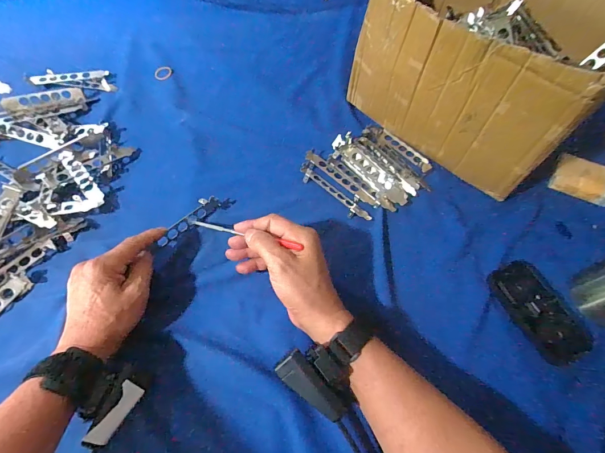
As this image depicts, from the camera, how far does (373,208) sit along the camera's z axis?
0.445m

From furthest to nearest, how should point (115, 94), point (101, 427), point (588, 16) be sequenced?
point (115, 94) > point (588, 16) > point (101, 427)

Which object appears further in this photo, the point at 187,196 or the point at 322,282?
the point at 187,196

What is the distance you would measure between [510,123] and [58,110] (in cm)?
64.2

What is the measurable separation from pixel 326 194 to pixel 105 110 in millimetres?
391

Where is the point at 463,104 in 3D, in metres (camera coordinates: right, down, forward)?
(0.193, -0.146, 0.395)

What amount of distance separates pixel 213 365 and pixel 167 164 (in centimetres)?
29.5

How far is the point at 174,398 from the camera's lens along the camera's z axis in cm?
33.4

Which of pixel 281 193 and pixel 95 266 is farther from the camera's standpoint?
pixel 281 193

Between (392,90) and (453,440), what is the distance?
1.321ft

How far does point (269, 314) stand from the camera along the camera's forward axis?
370mm

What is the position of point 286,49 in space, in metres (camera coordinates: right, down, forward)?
(-0.031, -0.347, 0.645)

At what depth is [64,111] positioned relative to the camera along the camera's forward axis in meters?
0.523

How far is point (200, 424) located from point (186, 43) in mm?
647

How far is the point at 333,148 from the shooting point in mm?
491

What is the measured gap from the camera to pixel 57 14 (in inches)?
26.37

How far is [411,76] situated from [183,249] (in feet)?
1.175

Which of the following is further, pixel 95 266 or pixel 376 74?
pixel 376 74

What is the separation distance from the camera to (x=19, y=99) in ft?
1.703

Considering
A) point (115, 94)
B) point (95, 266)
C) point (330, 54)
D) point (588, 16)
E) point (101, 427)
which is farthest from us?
point (330, 54)

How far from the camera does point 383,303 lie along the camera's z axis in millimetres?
379

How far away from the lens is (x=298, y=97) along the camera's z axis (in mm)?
577

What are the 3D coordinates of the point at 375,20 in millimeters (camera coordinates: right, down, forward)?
(91, -259, 413)
